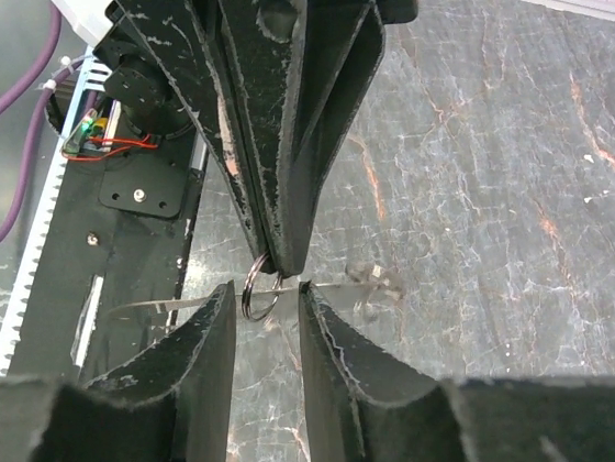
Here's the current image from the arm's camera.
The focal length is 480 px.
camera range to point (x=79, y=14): 0.286 m
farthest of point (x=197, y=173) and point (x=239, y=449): point (x=197, y=173)
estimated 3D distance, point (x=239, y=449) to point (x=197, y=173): 0.232 m
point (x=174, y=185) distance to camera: 0.403 m
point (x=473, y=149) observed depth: 0.484 m
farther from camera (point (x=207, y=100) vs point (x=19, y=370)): point (x=19, y=370)
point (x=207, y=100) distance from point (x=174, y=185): 0.304 m
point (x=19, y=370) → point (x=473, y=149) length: 0.449 m
